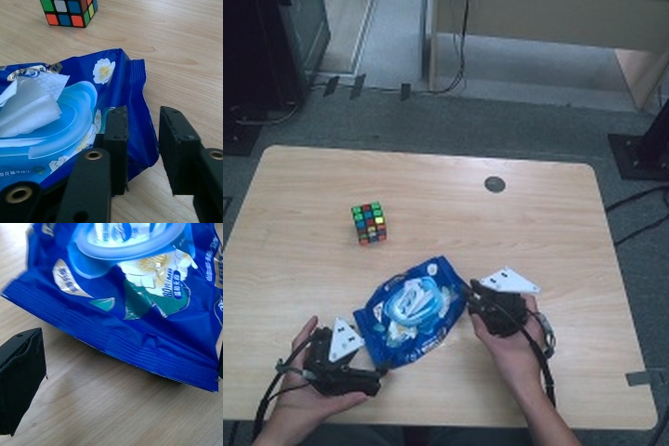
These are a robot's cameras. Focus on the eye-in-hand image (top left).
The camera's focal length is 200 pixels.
How much farther off is the colour cube seen at (69, 10) than pixel (201, 130)?

The gap is 0.099 metres.

Depth-wise, which is further back, pixel (44, 164) or pixel (109, 138)?

Pixel (44, 164), by depth.

How far back from the lens is pixel (54, 203)?

It's about 0.063 metres away.

